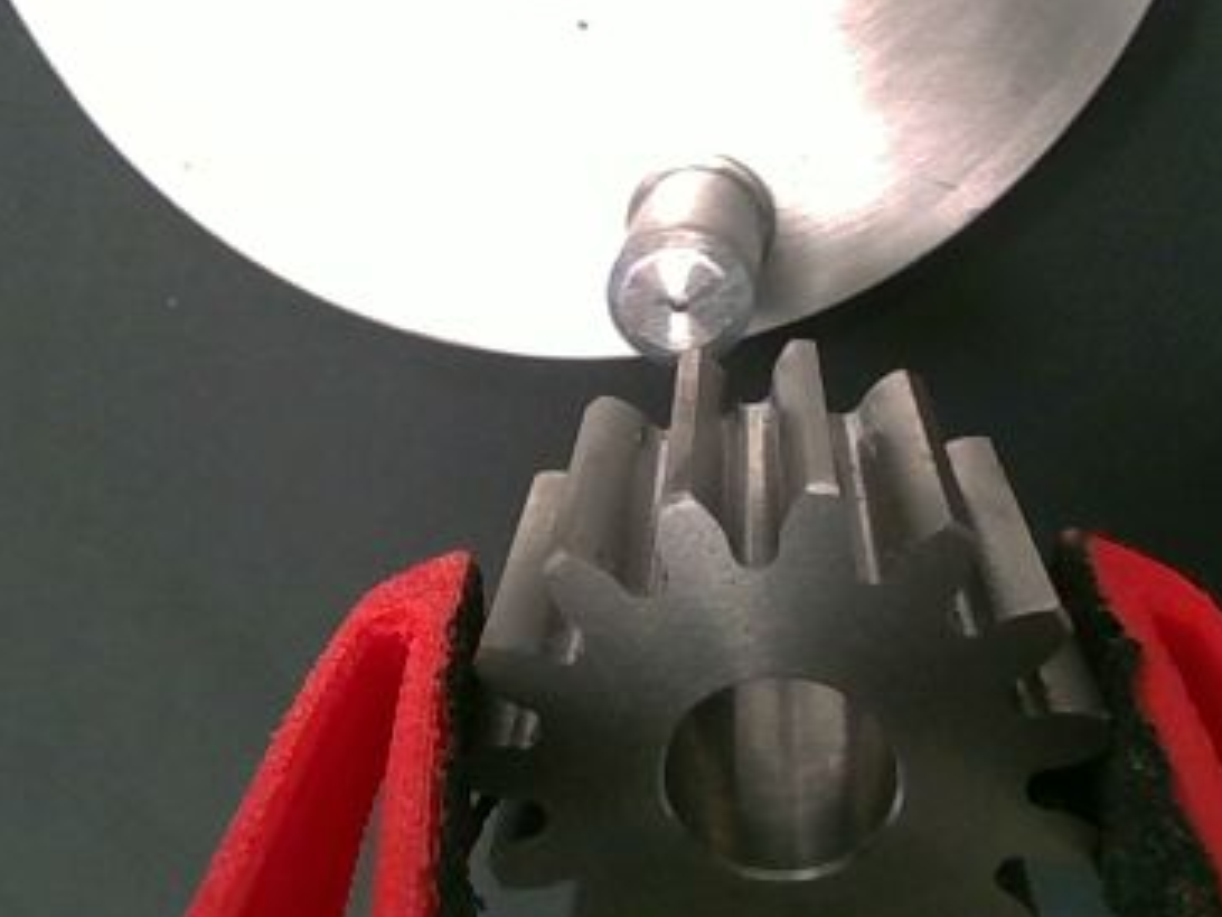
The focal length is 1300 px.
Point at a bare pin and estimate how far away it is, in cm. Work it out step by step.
Position in the image: (686, 256)
Edges: (622, 243), (758, 277)
Span in the image = √((758 − 622)² + (277 − 243)²) = 140 px
Real span ≈ 1.4 cm
Depth = focal length × real span ÷ span in the image = 1300 × 1.4 ÷ 140 = 13.0 cm
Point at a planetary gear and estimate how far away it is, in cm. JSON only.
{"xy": [783, 750], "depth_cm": 9.3}
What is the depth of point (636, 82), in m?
0.142
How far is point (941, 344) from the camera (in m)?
0.155
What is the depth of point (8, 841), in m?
0.197
